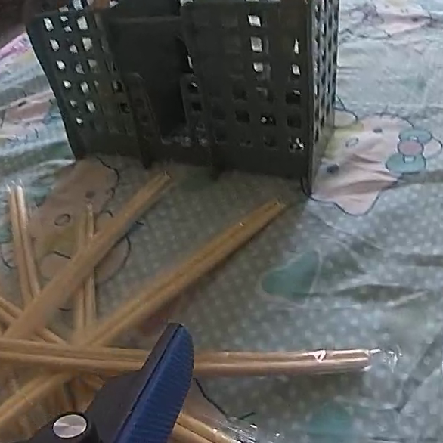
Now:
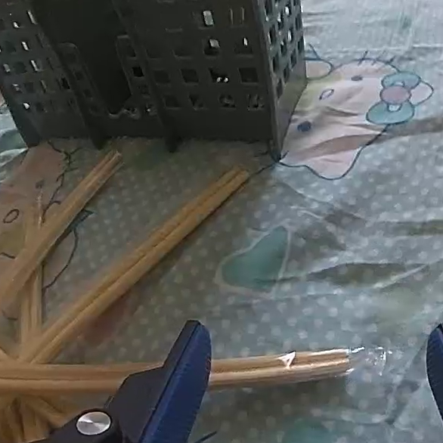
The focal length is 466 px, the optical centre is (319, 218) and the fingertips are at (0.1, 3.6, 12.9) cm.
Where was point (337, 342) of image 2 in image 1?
[357, 345]
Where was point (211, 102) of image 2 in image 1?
[257, 141]
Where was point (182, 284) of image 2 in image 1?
[228, 291]
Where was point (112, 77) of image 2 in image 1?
[167, 107]
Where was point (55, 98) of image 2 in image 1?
[111, 119]
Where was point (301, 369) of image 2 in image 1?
[328, 363]
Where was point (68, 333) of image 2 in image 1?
[127, 324]
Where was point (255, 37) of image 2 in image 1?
[305, 91]
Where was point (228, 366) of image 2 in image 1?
[269, 357]
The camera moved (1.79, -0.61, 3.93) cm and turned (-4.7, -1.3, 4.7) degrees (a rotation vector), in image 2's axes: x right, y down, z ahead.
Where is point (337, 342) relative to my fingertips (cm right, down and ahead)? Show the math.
In image 1: (357, 345)
Lens distortion: small
Corrected for the turn = (357, 345) rotated by (4.7, 1.3, -4.7) degrees = (375, 301)
Shift in y = 301 - 342 = -41 px
Pixels from centre = 301 - 218 = 83 px
Depth = (focal length * move down - pixels from centre * move ahead) / shift = (466 * (-0.61) - 83 * 3.93) / (-41) = (-284.26 - 326.19) / (-41) = -610.45 / (-41) = 14.9 cm
Right of the camera = (x - centre x) * depth / focal length = (337 - 319) * 14.9 / 466 = 0.6 cm
Down from the camera = (y - centre y) * depth / focal length = (342 - 218) * 14.9 / 466 = 4.0 cm
From the fingertips = (right, down, depth) - fingertips = (0.6, 4.0, 14.9) - (0.1, 3.6, 12.9) = (0.5, 0.4, 2.0) cm
Is that point where the fingertips would close? no
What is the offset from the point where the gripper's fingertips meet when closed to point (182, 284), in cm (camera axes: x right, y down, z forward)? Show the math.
In image 1: (228, 291)
Lens distortion: small
Corrected for the turn = (228, 291) rotated by (4.7, 1.3, -4.7) degrees = (244, 259)
Shift in x = 244 - 182 = 62 px
Pixels from centre = 244 - 319 = -75 px
Depth = (focal length * move right - pixels from centre * move ahead) / shift = (466 * 1.79 - (-75) * 3.93) / 62 = (834.14 - (-294.75)) / 62 = 1128.89 / 62 = 18.2 cm
Right of the camera: about -5.5 cm
Down from the camera: about 2.7 cm
From the fingertips = (right, down, depth) - fingertips = (-5.5, 2.7, 18.2) - (0.1, 3.6, 12.9) = (-5.6, -0.9, 5.3) cm
Is that point where the fingertips would close? no
